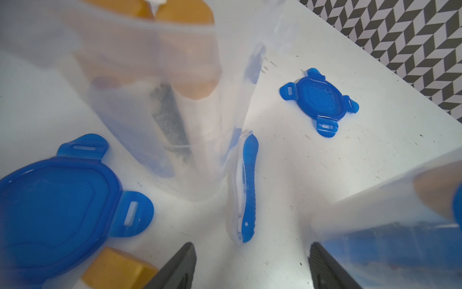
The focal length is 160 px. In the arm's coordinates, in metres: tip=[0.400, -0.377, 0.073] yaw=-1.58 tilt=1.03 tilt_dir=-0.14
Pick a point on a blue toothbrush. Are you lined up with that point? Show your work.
Blue toothbrush: at (247, 188)
Spot straight below the gripper: (232, 250)
Gap right in the picture ≈ 0.012 m
Gap up in the picture ≈ 0.051 m
Picture right, in the arm's axes = (cos(yaw), sin(yaw)) = (cos(-1.58), sin(-1.58)) = (-0.009, -1.000)
Picture up, in the arm's axes = (-sin(yaw), cos(yaw)) = (1.000, -0.009)
Move = gap right * picture right + gap up * picture up = 0.012 * (-0.009, -1.000) + 0.051 * (1.000, -0.009) = (0.051, -0.012) m
Target = tip + move = (0.400, -0.377) + (0.051, -0.012) = (0.451, -0.389) m
Length of the move = sqrt(0.051^2 + (-0.012)^2) = 0.052 m
Lined up (within 0.02 m)? 0.052 >= 0.02, so no
